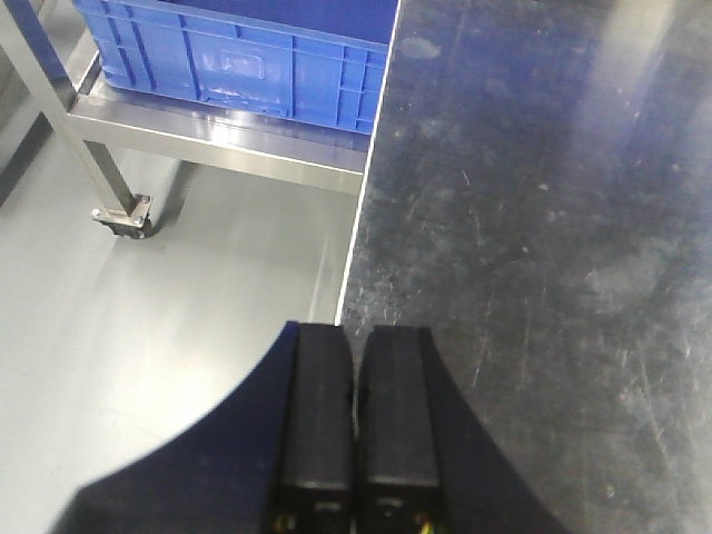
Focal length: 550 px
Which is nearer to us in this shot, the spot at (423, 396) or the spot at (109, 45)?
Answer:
The spot at (423, 396)
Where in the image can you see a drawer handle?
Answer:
Drawer handle not found
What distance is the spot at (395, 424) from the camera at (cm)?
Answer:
Approx. 8.8 centimetres
